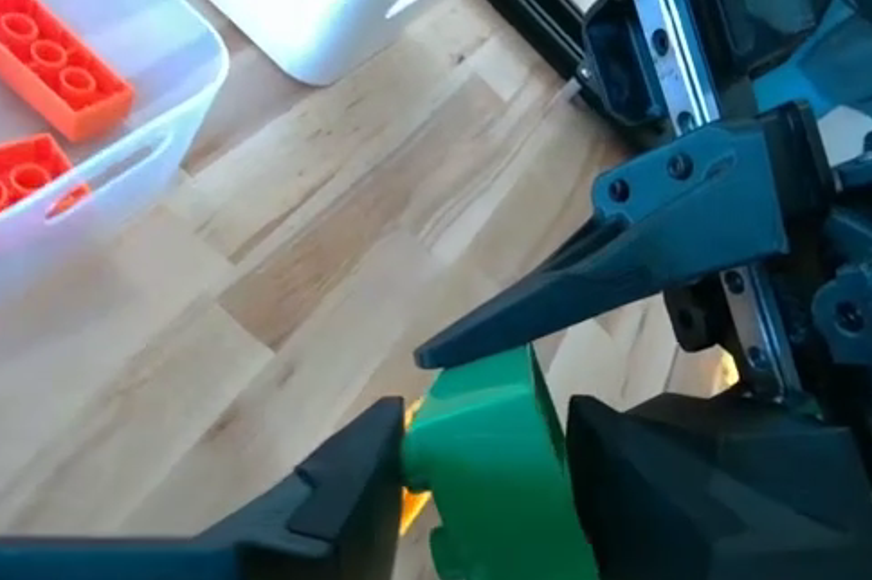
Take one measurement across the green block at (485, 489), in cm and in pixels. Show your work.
True span ≈ 2.1 cm
Opposite edges: (437, 503), (565, 467)
Span in the image = √((565 − 437)² + (503 − 467)²) = 133 px
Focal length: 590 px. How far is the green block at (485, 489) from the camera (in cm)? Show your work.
Depth = focal length × true span / span in the image = 590 × 2.1 / 133 = 9.3 cm
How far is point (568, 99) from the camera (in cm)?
50.2
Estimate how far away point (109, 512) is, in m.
0.225
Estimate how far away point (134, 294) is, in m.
0.261
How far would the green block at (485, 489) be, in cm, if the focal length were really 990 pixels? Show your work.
Depth = focal length × true span / span in the image = 990 × 2.1 / 133 = 15.6 cm
